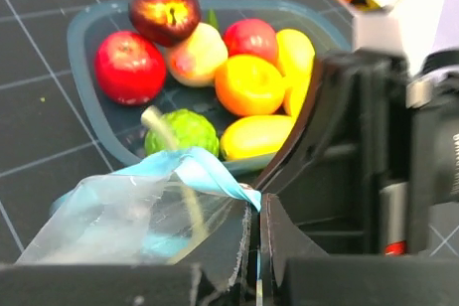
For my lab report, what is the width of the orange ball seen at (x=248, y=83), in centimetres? approx. 8.8 cm
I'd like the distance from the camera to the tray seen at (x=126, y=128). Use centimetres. approx. 44.7 cm
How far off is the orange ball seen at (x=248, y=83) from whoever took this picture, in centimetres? approx. 45.6 cm
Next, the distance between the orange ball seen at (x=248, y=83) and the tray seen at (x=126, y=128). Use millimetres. approx. 150 mm
